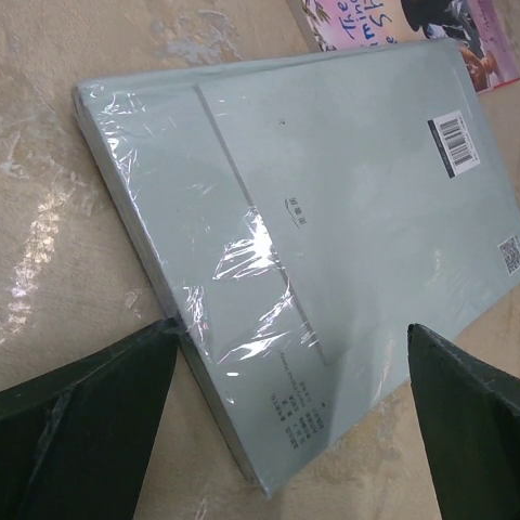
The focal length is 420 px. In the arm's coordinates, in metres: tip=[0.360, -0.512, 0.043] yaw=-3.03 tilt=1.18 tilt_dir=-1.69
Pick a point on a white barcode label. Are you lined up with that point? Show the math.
White barcode label: pixel (454, 143)
Going straight down, the gripper lands at: (281, 334)
Gap right in the image ≈ 0.100 m
Gap up in the image ≈ 0.109 m
Image right, in the arm's axes = (cos(yaw), sin(yaw)) = (cos(-3.03), sin(-3.03)) = (-0.994, -0.111)
Image up, in the arm's axes = (-sin(yaw), cos(yaw)) = (0.111, -0.994)
Move = gap right × image right + gap up × image up = 0.100 × (-0.994, -0.111) + 0.109 × (0.111, -0.994) = (-0.087, -0.119) m
New position = tip + move = (0.360, -0.512) + (-0.087, -0.119) = (0.273, -0.631) m
Length of the move = √((-0.087)² + (-0.119)²) = 0.147 m
Lined up (within 0.02 m)? 0.147 ≥ 0.02, so no
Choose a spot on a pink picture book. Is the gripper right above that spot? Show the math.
Pink picture book: pixel (334, 24)
Going straight down, the gripper lands at: (281, 334)
Gap right in the image ≈ 0.032 m
Gap up in the image ≈ 0.167 m
Image right, in the arm's axes = (cos(yaw), sin(yaw)) = (cos(-3.03), sin(-3.03)) = (-0.994, -0.111)
Image up, in the arm's axes = (-sin(yaw), cos(yaw)) = (0.111, -0.994)
Move = gap right × image right + gap up × image up = 0.032 × (-0.994, -0.111) + 0.167 × (0.111, -0.994) = (-0.013, -0.170) m
New position = tip + move = (0.360, -0.512) + (-0.013, -0.170) = (0.347, -0.682) m
Length of the move = √((-0.013)² + (-0.170)²) = 0.170 m
Lined up (within 0.02 m)? 0.170 ≥ 0.02, so no
